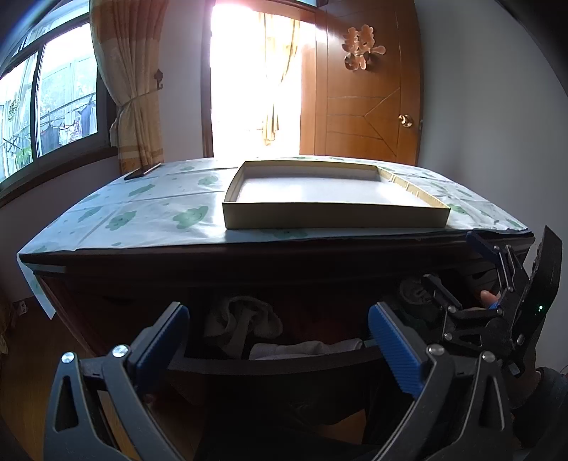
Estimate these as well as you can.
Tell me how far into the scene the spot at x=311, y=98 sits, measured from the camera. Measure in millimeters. Estimated at 1294 millimeters.
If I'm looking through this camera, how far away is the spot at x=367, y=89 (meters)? About 0.904 meters.
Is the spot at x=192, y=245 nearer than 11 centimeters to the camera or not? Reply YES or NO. NO
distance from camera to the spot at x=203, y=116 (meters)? Looks like 1.035 meters.
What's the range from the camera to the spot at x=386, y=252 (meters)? Its depth is about 0.197 meters.
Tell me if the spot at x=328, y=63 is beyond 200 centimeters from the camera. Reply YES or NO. NO
